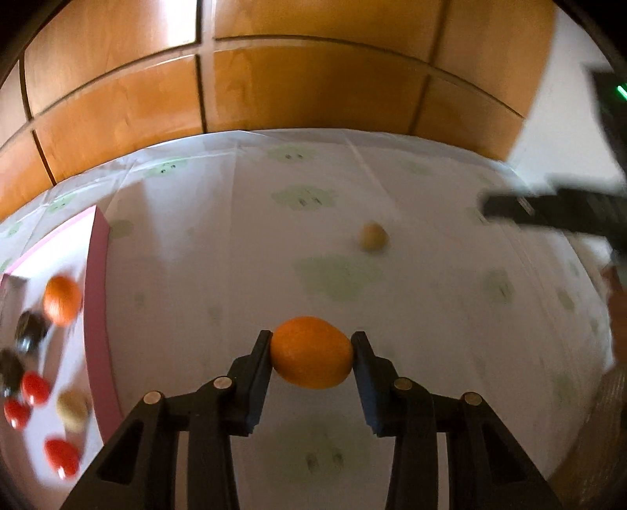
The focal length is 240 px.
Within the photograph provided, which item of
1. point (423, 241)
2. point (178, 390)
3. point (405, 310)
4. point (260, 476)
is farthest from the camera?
point (423, 241)

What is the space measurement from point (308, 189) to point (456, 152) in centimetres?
38.3

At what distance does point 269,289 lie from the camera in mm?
167

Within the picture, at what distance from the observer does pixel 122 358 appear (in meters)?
0.12

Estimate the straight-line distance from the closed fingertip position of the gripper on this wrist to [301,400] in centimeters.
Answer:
3.9

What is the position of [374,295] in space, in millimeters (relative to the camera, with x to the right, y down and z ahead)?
(47, 16, 175)

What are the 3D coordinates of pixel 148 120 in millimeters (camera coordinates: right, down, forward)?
(-265, -248, 263)

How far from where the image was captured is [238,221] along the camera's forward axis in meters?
0.20

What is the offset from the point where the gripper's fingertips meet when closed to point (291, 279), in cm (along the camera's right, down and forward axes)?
(-1.4, -3.0, 4.4)

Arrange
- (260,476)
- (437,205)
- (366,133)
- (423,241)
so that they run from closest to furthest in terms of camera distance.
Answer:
(260,476) < (423,241) < (437,205) < (366,133)

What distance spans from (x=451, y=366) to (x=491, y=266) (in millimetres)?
139

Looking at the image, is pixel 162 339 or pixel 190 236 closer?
pixel 162 339

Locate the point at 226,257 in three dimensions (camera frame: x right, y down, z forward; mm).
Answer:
(-66, -12, 178)

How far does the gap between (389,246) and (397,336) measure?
0.09 metres

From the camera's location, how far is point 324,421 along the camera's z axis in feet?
0.39

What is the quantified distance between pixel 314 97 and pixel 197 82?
0.19m

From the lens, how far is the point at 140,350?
0.12 m

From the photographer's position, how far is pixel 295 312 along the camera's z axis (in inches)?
6.30

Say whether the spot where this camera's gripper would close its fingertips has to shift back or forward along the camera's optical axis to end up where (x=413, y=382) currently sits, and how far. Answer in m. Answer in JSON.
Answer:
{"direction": "back", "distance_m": 0.059}

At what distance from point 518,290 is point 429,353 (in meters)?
0.16

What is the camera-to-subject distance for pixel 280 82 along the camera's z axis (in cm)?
28.2

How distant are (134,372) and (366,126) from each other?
471 mm

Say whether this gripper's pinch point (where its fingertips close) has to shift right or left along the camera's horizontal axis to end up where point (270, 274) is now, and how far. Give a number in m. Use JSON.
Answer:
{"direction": "left", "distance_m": 0.030}

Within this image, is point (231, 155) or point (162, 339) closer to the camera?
point (162, 339)

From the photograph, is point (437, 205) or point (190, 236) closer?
point (190, 236)

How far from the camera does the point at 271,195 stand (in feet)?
0.75

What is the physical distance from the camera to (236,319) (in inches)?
5.93
